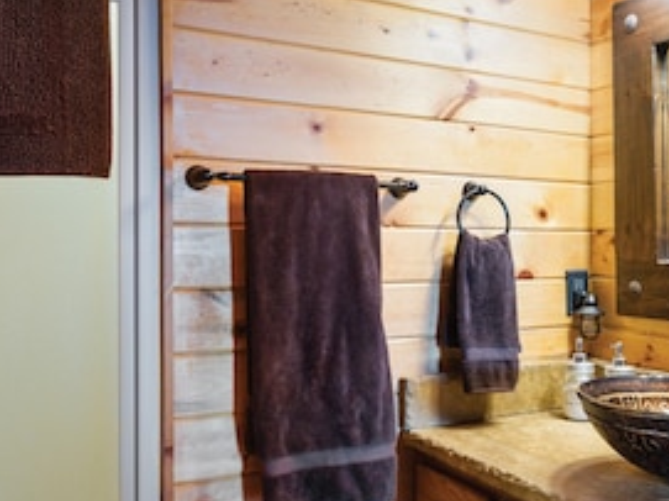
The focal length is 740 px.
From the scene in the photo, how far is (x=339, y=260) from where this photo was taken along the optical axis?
1536 mm

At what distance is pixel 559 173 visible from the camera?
73.3 inches

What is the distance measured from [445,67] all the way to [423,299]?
21.6 inches

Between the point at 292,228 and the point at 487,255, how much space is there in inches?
18.7

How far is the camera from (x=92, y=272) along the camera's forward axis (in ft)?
4.82

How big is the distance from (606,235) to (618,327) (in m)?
0.24

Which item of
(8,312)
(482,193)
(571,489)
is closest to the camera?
(571,489)

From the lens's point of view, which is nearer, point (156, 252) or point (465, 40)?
point (156, 252)

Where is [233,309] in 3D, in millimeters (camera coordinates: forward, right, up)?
(1550, -199, -121)

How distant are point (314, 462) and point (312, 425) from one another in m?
0.07

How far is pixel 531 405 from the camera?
1.78 m

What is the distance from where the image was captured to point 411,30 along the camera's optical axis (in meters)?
1.69

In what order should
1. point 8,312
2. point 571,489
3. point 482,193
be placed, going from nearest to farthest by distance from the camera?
point 571,489 < point 8,312 < point 482,193

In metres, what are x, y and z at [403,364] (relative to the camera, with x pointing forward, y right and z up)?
(1.69, 0.17, -0.26)

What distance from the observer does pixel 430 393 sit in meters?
1.69

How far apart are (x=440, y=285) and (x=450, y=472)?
16.8 inches

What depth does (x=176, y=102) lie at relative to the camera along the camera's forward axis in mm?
1485

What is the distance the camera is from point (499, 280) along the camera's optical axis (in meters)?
1.69

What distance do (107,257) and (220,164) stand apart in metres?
0.28

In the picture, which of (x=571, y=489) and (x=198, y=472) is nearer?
(x=571, y=489)

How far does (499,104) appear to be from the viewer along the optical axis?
178 centimetres

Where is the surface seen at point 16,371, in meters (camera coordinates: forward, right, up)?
(1.44, -0.57, -0.22)

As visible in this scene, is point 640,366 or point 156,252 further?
point 640,366
